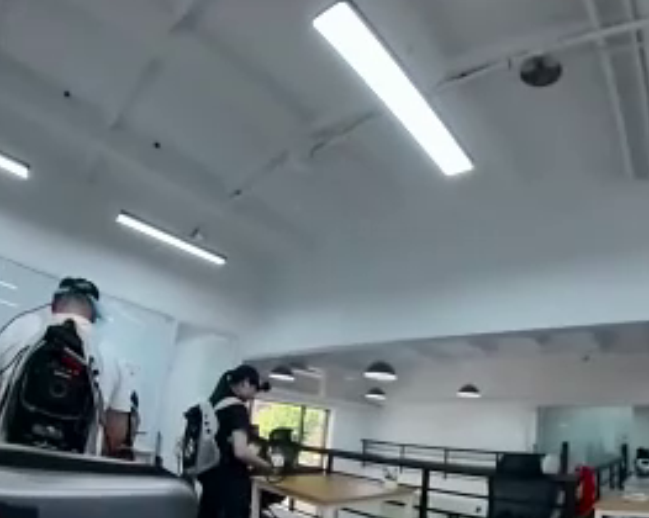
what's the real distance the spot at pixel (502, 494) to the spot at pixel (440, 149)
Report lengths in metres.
Looks like 2.34 m.
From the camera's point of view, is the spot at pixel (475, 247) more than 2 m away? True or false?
True
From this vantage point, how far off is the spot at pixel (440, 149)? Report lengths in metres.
Its depth is about 2.10 m.
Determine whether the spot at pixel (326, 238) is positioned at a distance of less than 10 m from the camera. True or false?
True
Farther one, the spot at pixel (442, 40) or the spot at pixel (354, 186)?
The spot at pixel (354, 186), by depth.
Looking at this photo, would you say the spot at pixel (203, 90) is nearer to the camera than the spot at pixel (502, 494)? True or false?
False
